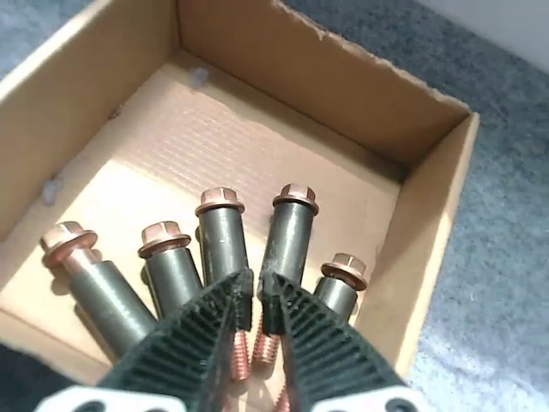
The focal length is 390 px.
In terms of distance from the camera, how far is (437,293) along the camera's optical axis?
7.27 inches

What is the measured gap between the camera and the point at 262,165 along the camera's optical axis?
19.0cm

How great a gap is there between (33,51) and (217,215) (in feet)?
0.427

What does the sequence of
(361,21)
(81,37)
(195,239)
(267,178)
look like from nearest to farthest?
1. (81,37)
2. (195,239)
3. (267,178)
4. (361,21)

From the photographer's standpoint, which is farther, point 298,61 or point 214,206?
point 298,61

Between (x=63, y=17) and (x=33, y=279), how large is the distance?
0.459ft

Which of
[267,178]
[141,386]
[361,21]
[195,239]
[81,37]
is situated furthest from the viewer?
[361,21]

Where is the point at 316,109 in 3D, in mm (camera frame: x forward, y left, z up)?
(202, -17, 51)

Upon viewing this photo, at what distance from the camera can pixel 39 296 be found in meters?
0.145

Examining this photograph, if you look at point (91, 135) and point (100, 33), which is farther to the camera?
point (91, 135)

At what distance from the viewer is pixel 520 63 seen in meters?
0.270

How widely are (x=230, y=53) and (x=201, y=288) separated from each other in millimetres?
122

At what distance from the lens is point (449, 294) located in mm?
185

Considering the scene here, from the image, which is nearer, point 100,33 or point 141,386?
point 141,386

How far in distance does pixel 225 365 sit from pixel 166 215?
0.087 m

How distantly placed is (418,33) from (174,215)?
20.4 cm

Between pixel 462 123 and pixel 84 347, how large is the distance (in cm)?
17.6

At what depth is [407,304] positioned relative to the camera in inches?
5.01

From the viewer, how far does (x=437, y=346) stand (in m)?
0.173

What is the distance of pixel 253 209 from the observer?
0.179 metres

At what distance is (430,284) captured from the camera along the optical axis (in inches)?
4.96

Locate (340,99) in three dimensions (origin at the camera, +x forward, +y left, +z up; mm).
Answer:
(191, -28, 52)

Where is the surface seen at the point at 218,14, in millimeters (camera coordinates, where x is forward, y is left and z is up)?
(186, 32, 92)
